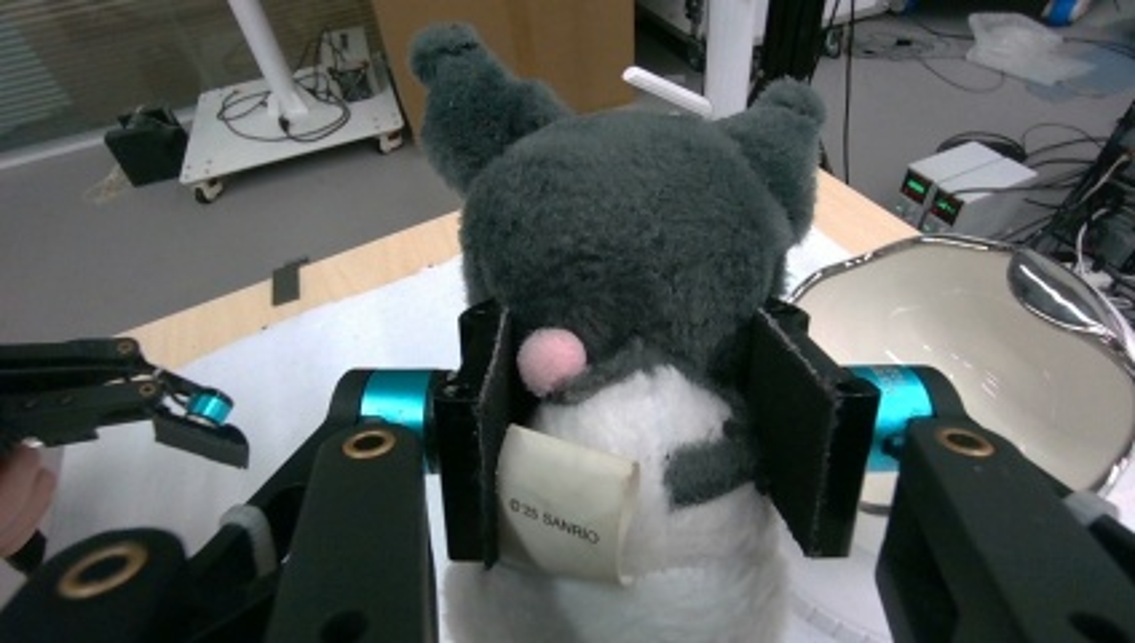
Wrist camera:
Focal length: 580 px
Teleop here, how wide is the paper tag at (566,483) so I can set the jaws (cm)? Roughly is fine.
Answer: 2 centimeters.
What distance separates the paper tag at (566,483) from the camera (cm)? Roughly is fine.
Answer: 7 centimeters.
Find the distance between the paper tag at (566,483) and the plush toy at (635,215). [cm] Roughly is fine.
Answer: 4 centimeters.
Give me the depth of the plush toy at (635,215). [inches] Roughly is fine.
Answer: 3 inches.
